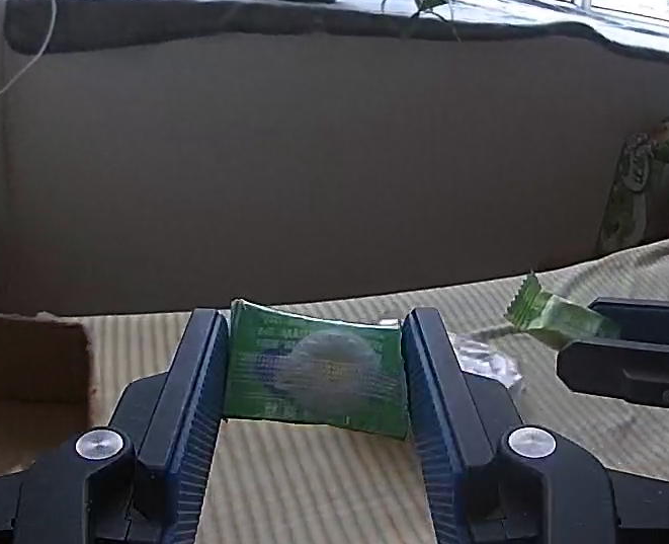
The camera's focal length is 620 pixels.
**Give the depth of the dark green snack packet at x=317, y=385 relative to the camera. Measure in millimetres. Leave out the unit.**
118

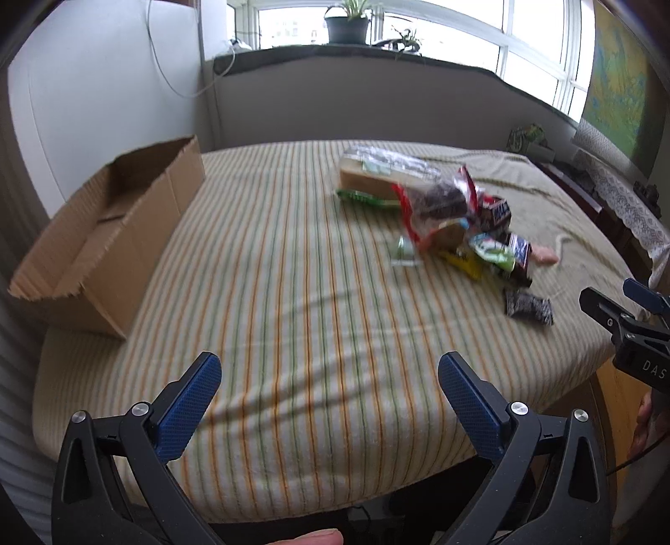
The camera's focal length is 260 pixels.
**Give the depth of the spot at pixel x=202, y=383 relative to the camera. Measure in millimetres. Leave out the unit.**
89

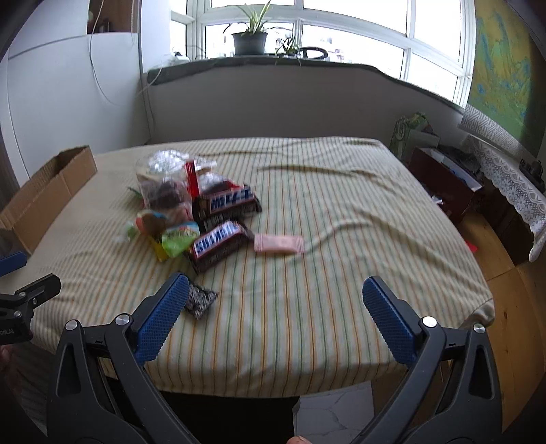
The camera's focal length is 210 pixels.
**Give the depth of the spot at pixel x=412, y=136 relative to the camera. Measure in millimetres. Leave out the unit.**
681

